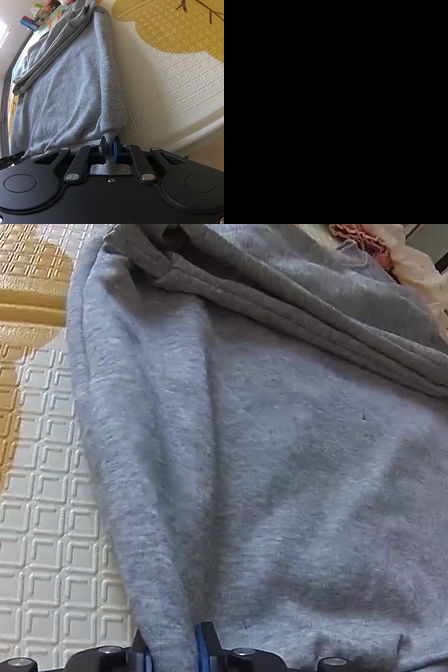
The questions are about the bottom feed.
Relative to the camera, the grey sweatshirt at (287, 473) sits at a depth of 25.0 cm.
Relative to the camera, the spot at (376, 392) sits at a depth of 36.0 cm.
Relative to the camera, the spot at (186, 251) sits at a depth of 29.8 cm.
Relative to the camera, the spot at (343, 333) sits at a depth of 35.4 cm.
